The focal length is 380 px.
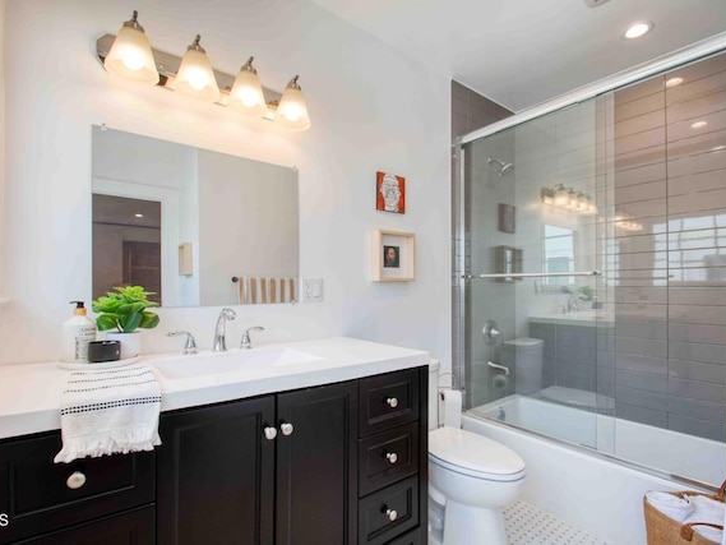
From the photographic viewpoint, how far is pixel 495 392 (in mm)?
2501

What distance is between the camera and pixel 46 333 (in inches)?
45.7

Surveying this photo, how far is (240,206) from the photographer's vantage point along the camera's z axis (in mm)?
1563

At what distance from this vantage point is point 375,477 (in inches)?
48.4

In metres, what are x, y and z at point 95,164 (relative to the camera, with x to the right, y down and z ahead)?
(-0.88, -0.36, 1.25)

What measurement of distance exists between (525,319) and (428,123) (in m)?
1.46

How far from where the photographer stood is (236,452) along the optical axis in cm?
95

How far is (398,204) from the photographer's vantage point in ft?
6.82

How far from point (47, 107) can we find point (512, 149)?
2.37 m

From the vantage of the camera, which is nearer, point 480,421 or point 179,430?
point 179,430

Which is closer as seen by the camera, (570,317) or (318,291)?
(318,291)

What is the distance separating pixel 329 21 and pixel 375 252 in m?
1.14

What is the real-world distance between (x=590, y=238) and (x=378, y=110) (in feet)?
5.02

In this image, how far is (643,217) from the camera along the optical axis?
2.41 m

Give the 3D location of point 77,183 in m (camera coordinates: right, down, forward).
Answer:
(-0.92, -0.29, 1.22)

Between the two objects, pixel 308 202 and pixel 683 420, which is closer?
pixel 308 202

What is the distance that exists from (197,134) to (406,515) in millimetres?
1591

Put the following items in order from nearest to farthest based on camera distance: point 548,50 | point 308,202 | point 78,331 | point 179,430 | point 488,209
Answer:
1. point 179,430
2. point 78,331
3. point 308,202
4. point 548,50
5. point 488,209

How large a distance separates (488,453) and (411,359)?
0.60m

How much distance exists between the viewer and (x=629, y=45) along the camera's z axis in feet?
6.92

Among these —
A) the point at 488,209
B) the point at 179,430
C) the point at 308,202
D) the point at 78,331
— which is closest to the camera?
the point at 179,430

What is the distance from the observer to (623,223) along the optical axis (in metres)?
2.48

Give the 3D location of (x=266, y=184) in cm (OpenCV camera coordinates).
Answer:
(-41, -38, 162)
